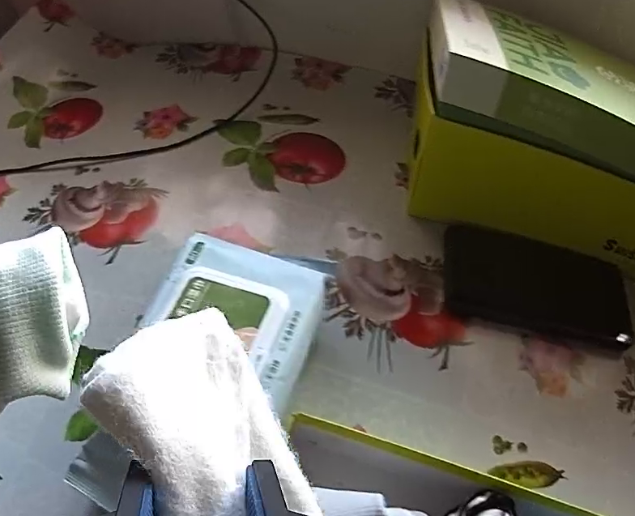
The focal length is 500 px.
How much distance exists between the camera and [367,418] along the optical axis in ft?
0.955

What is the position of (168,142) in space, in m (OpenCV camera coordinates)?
(-0.130, -0.108, 0.435)

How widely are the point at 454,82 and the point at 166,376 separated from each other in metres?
0.264

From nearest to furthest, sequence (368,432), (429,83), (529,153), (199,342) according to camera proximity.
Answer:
(199,342)
(368,432)
(529,153)
(429,83)

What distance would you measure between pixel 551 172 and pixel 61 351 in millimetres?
323

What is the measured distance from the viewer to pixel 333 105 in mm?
478

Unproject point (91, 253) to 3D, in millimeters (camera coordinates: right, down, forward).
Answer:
(-170, -7, 353)

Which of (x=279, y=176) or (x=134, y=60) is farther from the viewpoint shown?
(x=134, y=60)

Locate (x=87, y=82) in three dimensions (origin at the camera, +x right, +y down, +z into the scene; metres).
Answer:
(-0.243, -0.208, 0.495)

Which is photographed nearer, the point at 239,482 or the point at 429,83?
the point at 239,482

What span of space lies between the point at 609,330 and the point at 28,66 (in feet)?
2.020

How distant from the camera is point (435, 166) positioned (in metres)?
0.352

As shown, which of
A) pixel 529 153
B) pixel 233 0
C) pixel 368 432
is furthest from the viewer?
pixel 233 0

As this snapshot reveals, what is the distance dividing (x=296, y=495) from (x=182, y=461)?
0.035 m

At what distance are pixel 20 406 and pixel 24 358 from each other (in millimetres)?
182

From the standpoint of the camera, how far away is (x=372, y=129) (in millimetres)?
459

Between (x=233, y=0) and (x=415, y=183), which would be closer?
(x=415, y=183)

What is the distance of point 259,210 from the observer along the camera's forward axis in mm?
387

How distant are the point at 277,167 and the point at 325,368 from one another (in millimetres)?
185

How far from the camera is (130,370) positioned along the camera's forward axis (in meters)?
0.105

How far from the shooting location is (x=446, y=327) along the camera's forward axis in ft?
1.096

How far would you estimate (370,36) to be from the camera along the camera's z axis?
472 millimetres

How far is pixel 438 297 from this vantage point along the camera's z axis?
34.8 cm
